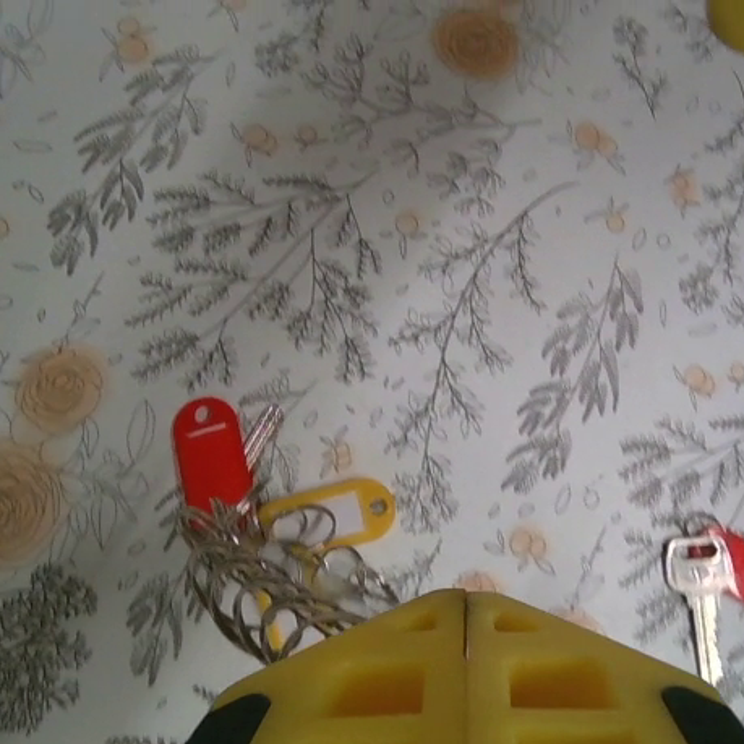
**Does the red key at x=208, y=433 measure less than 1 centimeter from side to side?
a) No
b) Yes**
a)

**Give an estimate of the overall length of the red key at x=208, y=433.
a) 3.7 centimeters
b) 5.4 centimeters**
a)

